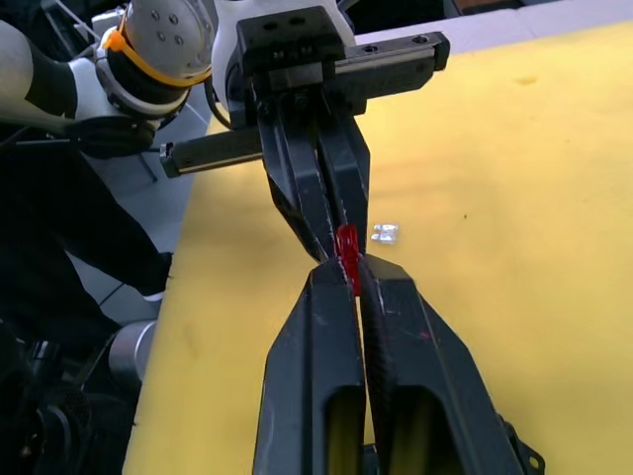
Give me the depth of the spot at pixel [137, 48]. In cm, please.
That's 24.5 cm.
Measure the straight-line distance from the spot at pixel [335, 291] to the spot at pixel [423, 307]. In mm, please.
I get 17 mm.
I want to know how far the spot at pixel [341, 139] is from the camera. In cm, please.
Around 13.1 cm.
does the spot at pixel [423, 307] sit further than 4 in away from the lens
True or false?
False.
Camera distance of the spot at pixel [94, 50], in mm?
The spot at pixel [94, 50] sits about 281 mm away.
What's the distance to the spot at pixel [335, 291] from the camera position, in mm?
The depth is 75 mm.
